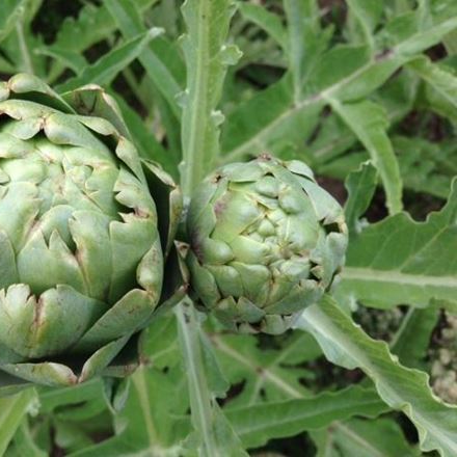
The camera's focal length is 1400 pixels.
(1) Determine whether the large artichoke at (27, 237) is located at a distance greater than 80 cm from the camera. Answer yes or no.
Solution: no
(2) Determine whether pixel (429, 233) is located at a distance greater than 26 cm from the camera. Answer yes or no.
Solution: yes
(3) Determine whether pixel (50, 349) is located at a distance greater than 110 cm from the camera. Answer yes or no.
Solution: no
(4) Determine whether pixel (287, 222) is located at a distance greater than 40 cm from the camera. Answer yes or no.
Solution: yes
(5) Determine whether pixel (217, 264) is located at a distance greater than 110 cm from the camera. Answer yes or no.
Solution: no
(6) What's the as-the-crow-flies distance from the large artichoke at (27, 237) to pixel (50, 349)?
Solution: 4.1 cm
